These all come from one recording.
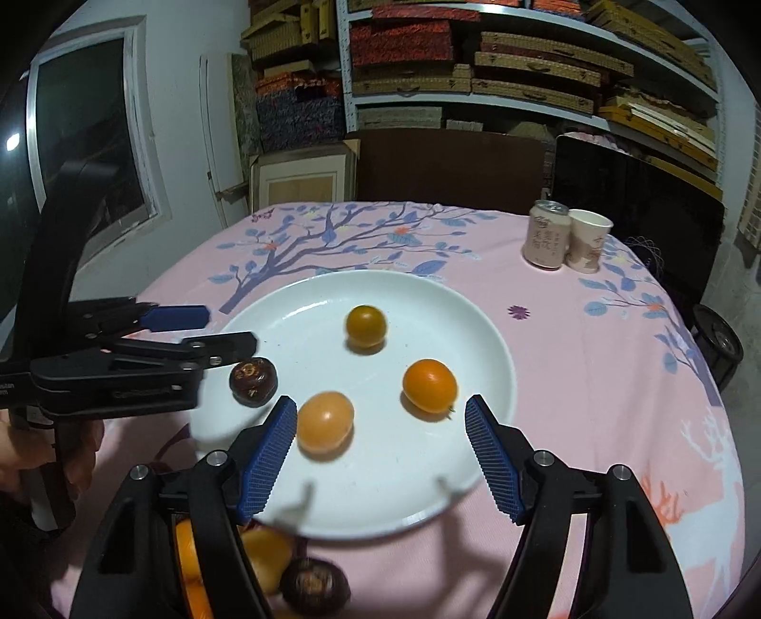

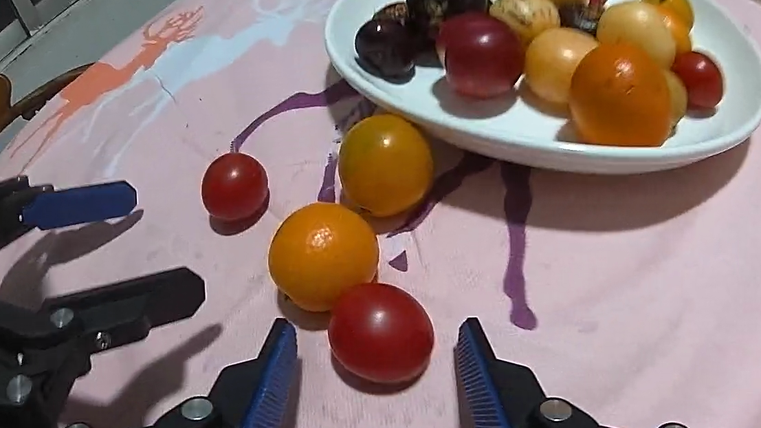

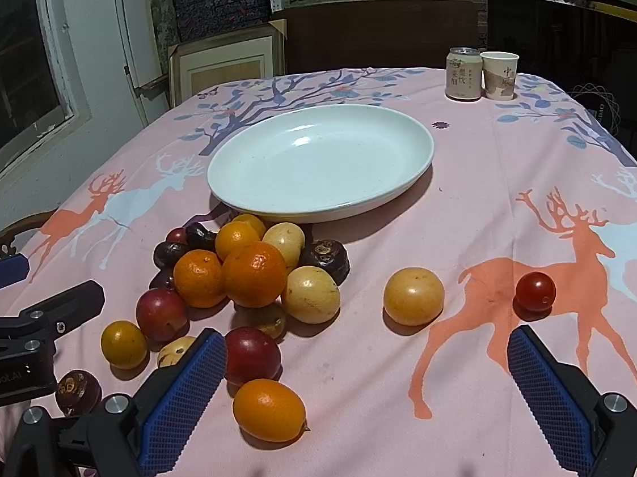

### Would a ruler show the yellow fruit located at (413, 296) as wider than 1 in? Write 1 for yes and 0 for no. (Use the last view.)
1

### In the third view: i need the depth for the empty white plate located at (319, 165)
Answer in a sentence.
From where the picture was taken, the empty white plate located at (319, 165) is about 15.9 in away.

